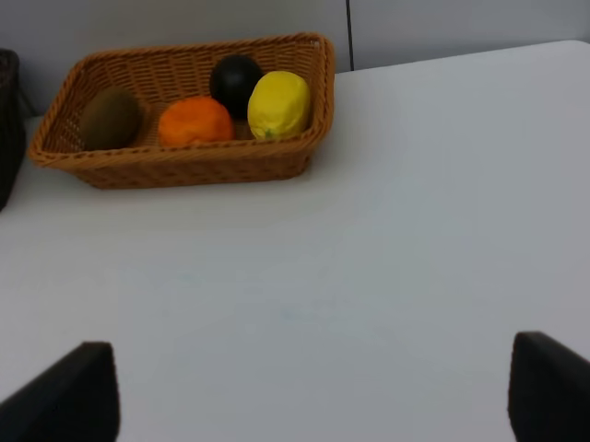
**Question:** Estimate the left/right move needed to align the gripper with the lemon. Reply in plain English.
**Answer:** My estimate is 0.5 cm to the left.

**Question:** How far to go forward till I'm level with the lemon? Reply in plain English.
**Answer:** Still 44.2 cm.

